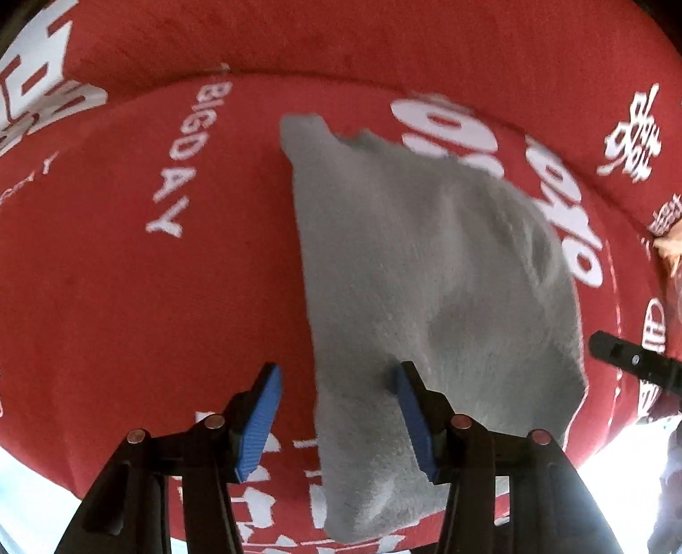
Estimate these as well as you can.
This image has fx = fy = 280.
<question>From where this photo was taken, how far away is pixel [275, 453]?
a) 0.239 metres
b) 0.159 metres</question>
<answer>b)</answer>
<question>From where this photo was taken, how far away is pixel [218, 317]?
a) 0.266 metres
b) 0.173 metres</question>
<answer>b)</answer>
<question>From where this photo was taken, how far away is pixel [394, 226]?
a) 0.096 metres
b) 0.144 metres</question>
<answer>b)</answer>
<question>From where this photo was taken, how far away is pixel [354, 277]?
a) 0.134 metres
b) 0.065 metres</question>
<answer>a)</answer>
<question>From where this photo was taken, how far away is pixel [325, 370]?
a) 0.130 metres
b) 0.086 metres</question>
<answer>a)</answer>
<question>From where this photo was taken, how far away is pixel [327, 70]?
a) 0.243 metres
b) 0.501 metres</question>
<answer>a)</answer>
